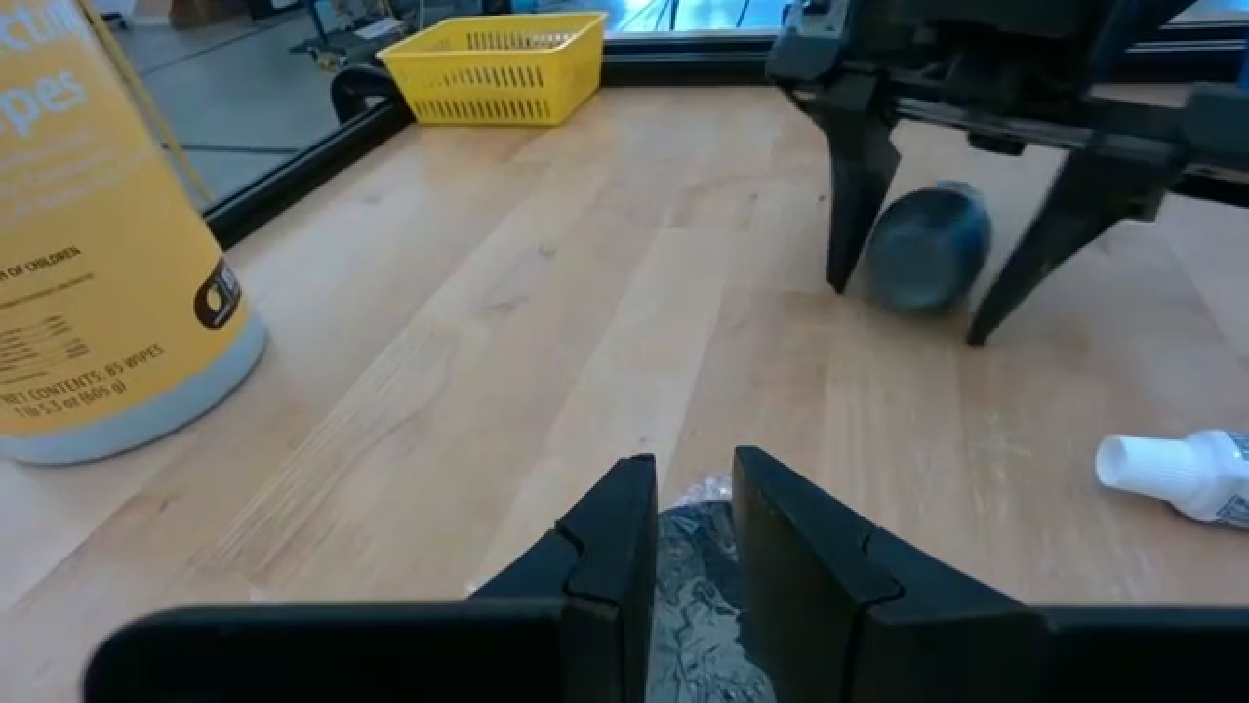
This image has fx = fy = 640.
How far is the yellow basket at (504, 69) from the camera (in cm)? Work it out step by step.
Physical size ~ 15.8 cm
Opposite edges: (393, 75), (600, 67)
Size in the image = sqrt((600 - 393)**2 + (75 - 67)**2) = 207 px
Distance = focal length * physical size / size in the image = 640 * 15.8 / 207 = 48.9 cm
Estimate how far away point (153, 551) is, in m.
0.206
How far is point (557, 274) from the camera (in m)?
0.312
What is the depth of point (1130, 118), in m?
0.193
